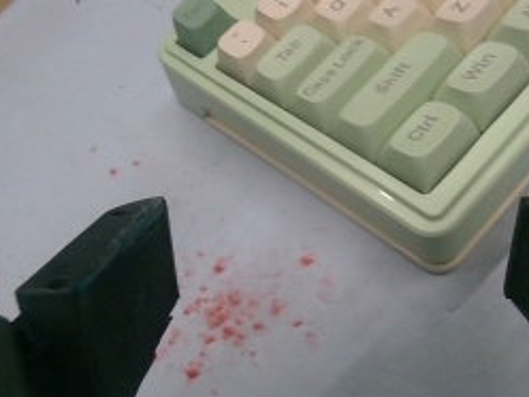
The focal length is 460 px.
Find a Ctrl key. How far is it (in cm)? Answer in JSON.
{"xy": [438, 133], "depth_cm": 11.8}
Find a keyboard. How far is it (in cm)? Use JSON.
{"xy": [410, 101], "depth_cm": 12.7}
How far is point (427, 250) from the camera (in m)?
0.123
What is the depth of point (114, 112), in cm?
22.4
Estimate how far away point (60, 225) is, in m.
0.199
